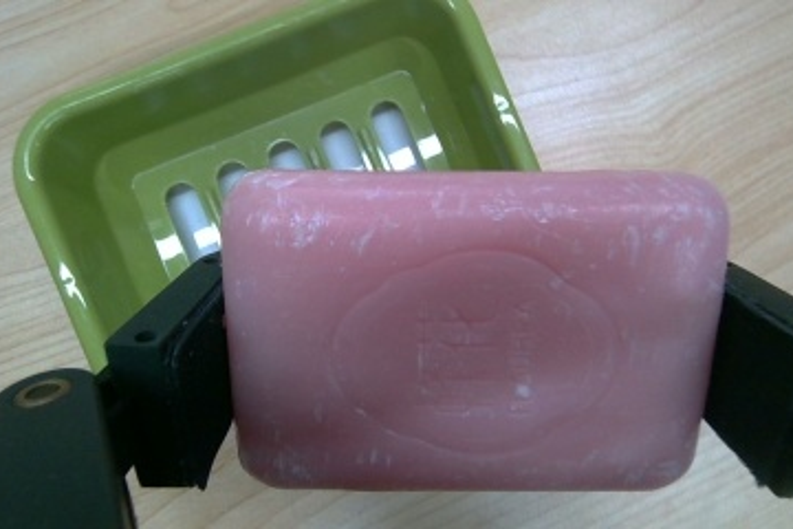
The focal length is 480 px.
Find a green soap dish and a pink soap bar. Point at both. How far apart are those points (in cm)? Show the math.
Green soap dish: pixel (146, 137), depth ≈ 14.2 cm
Pink soap bar: pixel (474, 311), depth ≈ 6.9 cm
Gap in the image plane ≈ 9.9 cm
Depth gap = 14.2 − 6.9 = 7.3 cm
Total distance = √(gap in the image plane² + depth gap²) = √(9.9² + 7.3²) = 12.3 cm
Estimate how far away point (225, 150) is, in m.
0.150
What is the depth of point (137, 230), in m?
0.145
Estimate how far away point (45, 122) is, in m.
0.122
